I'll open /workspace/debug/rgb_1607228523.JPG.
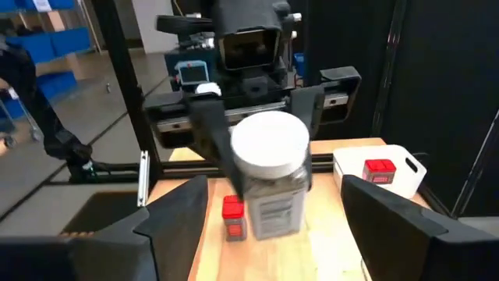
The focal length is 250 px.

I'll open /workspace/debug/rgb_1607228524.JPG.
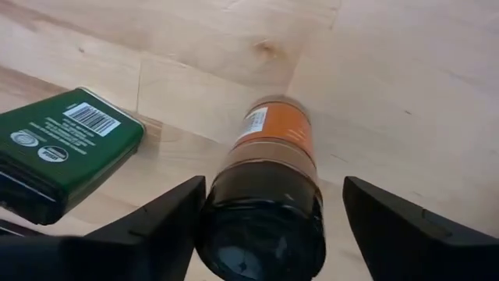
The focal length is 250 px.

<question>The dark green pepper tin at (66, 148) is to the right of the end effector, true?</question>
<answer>No.</answer>
